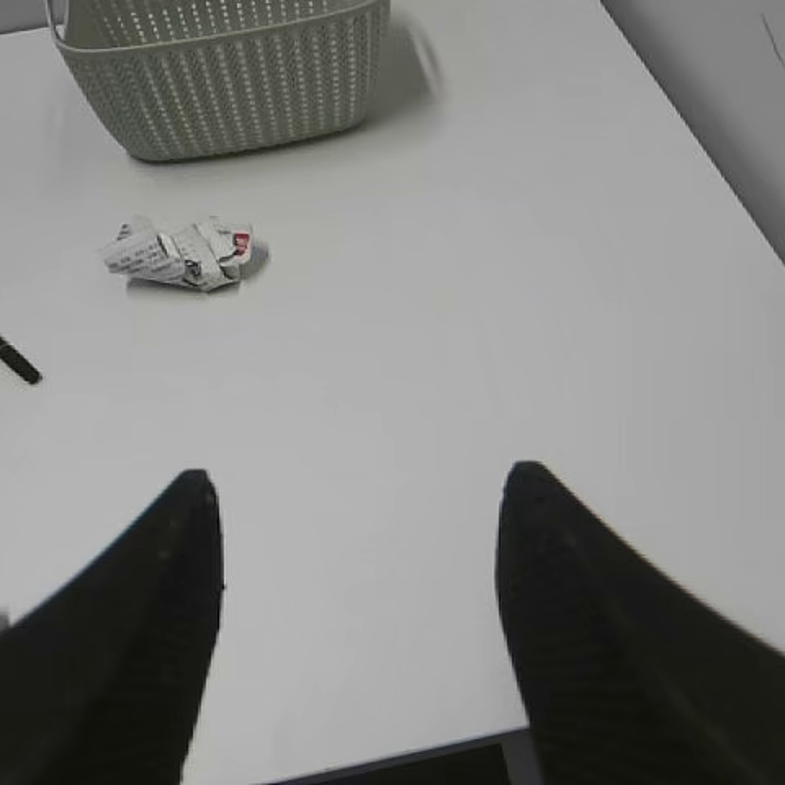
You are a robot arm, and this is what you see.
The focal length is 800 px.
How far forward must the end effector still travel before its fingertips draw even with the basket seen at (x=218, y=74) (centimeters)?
Looks like 38.4 cm.
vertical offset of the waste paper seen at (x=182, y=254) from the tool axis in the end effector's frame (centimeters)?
Shift 5.3 cm down.
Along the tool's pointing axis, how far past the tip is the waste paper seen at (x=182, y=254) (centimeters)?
32.3 cm forward.
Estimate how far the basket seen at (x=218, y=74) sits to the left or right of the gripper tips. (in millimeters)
Around 73 mm to the left.
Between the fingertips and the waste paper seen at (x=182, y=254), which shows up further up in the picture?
In the picture, the waste paper seen at (x=182, y=254) appears further up.
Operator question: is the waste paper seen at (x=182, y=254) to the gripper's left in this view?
Yep
